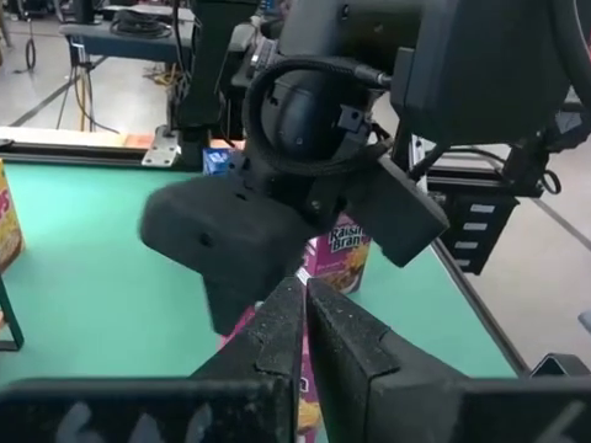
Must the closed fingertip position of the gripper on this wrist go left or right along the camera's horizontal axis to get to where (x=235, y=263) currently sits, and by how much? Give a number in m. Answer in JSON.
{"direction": "left", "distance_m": 0.024}

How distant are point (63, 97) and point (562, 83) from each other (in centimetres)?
396.0

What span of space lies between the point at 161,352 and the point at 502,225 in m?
0.68

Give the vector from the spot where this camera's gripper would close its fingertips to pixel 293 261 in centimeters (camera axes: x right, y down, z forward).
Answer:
(-0.4, -0.4, 5.3)

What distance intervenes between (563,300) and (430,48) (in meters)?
2.18

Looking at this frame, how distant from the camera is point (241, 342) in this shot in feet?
0.22

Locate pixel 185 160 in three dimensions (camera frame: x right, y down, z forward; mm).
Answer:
(-188, -103, 667)

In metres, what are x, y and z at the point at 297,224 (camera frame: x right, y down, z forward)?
(0.000, 0.001, 0.168)

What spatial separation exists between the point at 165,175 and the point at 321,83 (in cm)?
52.9

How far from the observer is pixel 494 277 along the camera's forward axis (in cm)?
198.7

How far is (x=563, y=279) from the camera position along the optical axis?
203.6 centimetres

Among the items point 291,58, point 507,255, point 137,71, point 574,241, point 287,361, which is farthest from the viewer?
point 137,71

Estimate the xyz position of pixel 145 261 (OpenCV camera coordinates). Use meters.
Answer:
(-0.184, 0.049, 0.477)

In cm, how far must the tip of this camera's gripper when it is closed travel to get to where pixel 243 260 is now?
3.6

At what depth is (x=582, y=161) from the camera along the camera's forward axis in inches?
134.72

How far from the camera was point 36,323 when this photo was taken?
0.38 m

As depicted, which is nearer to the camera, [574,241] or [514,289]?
[514,289]

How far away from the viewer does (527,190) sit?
2.516 ft

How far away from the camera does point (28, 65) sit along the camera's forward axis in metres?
3.89

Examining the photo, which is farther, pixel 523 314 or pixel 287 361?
pixel 523 314

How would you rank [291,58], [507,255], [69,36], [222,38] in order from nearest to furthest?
[291,58] < [222,38] < [69,36] < [507,255]

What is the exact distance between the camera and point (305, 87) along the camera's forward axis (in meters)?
0.18

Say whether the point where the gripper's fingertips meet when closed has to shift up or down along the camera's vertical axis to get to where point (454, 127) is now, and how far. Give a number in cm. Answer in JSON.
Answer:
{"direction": "up", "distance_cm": 4.8}

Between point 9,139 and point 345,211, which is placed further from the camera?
point 9,139

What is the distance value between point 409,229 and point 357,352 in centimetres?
14.2

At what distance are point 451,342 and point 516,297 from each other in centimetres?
168.5

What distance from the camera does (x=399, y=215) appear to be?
0.655 feet
